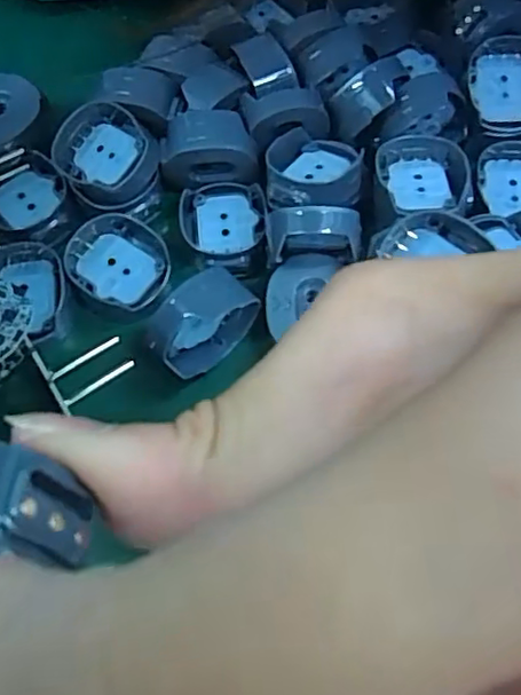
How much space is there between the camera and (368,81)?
0.609 feet

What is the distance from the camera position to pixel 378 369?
8.7 cm

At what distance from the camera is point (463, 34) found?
0.197 m

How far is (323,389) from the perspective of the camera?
0.288ft

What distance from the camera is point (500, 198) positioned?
0.634ft

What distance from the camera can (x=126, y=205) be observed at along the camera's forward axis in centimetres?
18.5

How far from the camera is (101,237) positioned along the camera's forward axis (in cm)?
18.9
